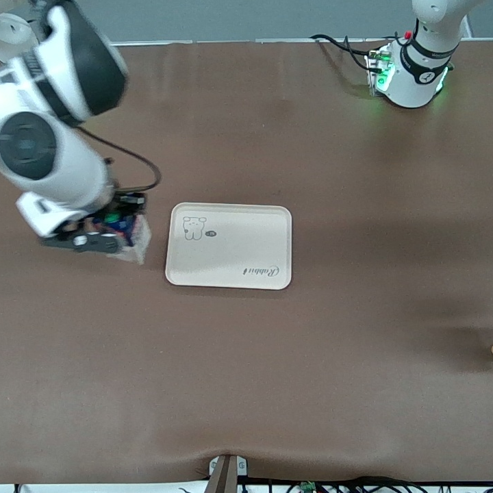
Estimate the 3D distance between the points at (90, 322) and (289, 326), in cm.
47.3
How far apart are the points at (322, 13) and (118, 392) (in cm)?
228.7
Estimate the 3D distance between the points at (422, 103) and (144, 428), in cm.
111.1
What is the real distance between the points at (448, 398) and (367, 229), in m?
0.43
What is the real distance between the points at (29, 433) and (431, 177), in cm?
115.6
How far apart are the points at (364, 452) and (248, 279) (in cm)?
45.2
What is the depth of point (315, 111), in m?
1.27
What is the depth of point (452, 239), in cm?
113.2
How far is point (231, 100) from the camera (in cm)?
127.8
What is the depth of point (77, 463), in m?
0.97
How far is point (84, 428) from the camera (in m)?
0.99
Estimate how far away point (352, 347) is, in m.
1.04
